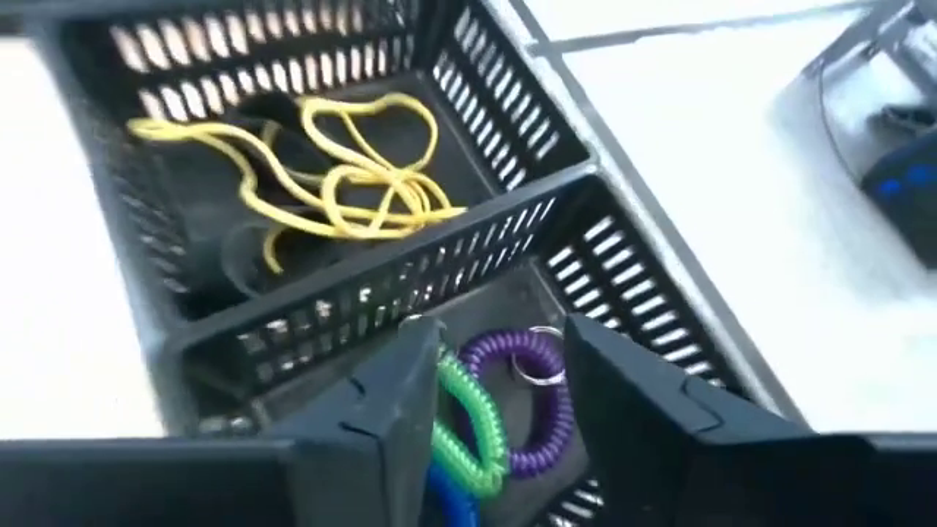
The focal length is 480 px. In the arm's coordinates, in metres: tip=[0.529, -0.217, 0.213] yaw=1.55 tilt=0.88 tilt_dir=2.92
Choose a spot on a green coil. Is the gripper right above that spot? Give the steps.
Green coil: at (476, 475)
Where the gripper would land: (441, 414)
Offset right in the picture ≈ 0.011 m
Offset up in the picture ≈ -0.022 m
Picture right, in the arm's axes = (cos(yaw), sin(yaw)) = (cos(1.55), sin(1.55)) = (0.021, 1.000)
Picture up, in the arm's axes = (-sin(yaw), cos(yaw)) = (-1.000, 0.021)
Move = offset right × picture right + offset up × picture up = 0.011 × (0.021, 1.000) + (-0.022) × (-1.000, 0.021) = (0.022, 0.011) m
Target = tip + move = (0.529, -0.217) + (0.022, 0.011) = (0.551, -0.206) m
Length of the move = √(0.022² + 0.011²) = 0.025 m
Lined up (within 0.02 m)? 0.025 ≥ 0.02, so no
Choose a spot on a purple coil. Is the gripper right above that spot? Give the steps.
Purple coil: at (495, 344)
Where the gripper would land: (441, 414)
Offset right in the picture ≈ 0.020 m
Offset up in the picture ≈ 0.027 m
Picture right, in the arm's axes = (cos(yaw), sin(yaw)) = (cos(1.55), sin(1.55)) = (0.021, 1.000)
Picture up, in the arm's axes = (-sin(yaw), cos(yaw)) = (-1.000, 0.021)
Move = offset right × picture right + offset up × picture up = 0.020 × (0.021, 1.000) + 0.027 × (-1.000, 0.021) = (-0.027, 0.021) m
Target = tip + move = (0.529, -0.217) + (-0.027, 0.021) = (0.502, -0.196) m
Length of the move = √((-0.027)² + 0.021²) = 0.034 m
Lined up (within 0.02 m)? 0.034 ≥ 0.02, so no
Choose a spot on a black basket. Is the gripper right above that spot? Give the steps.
Black basket: at (125, 68)
Where the gripper would land: (441, 414)
Offset right in the picture ≈ -0.122 m
Offset up in the picture ≈ 0.098 m
Picture right, in the arm's axes = (cos(yaw), sin(yaw)) = (cos(1.55), sin(1.55)) = (0.021, 1.000)
Picture up, in the arm's axes = (-sin(yaw), cos(yaw)) = (-1.000, 0.021)
Move = offset right × picture right + offset up × picture up = -0.122 × (0.021, 1.000) + 0.098 × (-1.000, 0.021) = (-0.101, -0.120) m
Target = tip + move = (0.529, -0.217) + (-0.101, -0.120) = (0.428, -0.337) m
Length of the move = √((-0.101)² + (-0.120)²) = 0.157 m
Lined up (within 0.02 m)? 0.157 ≥ 0.02, so no
